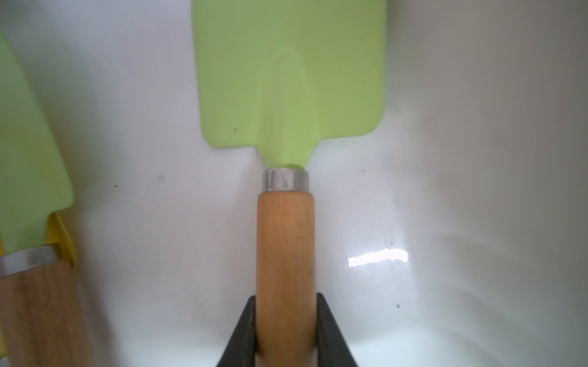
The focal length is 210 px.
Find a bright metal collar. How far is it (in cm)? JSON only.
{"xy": [285, 179], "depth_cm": 7.7}
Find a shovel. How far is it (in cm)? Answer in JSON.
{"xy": [291, 80], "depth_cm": 7.8}
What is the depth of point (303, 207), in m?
0.075
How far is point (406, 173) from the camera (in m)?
0.084
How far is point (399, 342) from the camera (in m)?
0.096
